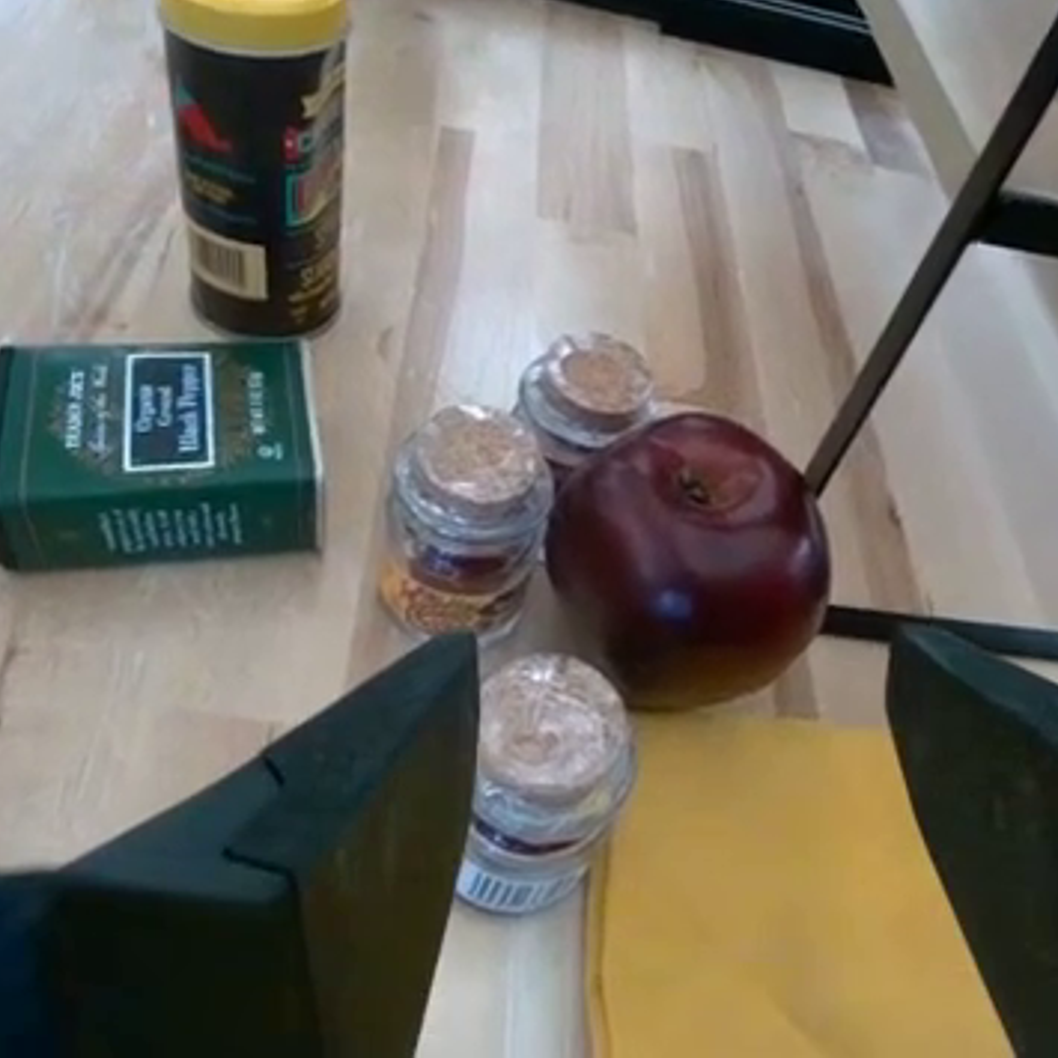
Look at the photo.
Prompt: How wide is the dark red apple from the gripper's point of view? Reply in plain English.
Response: Maybe 2.4 in.

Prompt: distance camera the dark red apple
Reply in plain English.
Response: The dark red apple sits about 8.4 in away.

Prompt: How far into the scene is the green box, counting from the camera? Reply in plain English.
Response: 9.5 in.

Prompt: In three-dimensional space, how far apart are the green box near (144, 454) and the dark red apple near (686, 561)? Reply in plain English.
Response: Estimated: 5.4 in.

